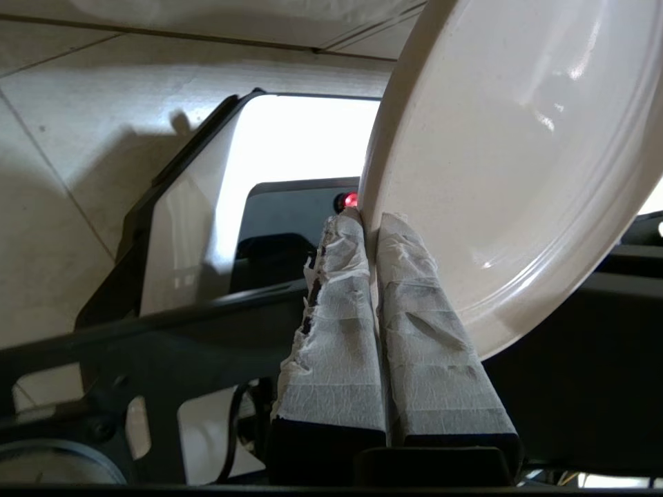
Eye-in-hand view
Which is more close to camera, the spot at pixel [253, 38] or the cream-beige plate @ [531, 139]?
The cream-beige plate @ [531, 139].
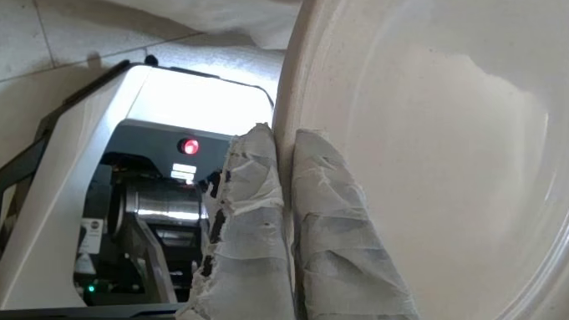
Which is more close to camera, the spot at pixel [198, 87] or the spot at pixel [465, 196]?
The spot at pixel [465, 196].
